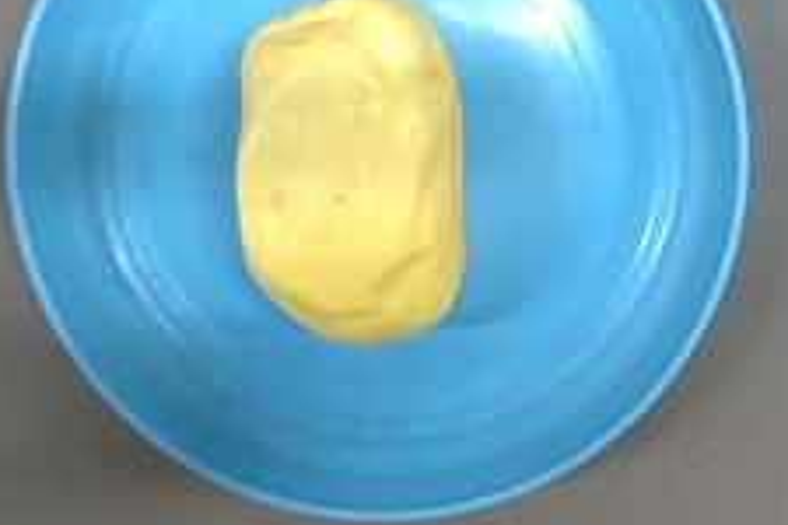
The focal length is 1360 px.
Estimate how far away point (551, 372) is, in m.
0.37
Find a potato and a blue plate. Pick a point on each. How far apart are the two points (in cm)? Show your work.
Potato: at (351, 162), depth ≈ 33.0 cm
Blue plate: at (600, 292), depth ≈ 37.1 cm
Offset in the image plane ≈ 7.4 cm
Depth offset = 37.1 - 33.0 = 4.1 cm
Straight-line distance = sqrt(offset in the image plane^2 + depth offset^2) = sqrt(7.4^2 + 4.1^2) = 8.5 cm
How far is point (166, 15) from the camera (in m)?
0.37
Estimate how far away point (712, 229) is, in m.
0.36
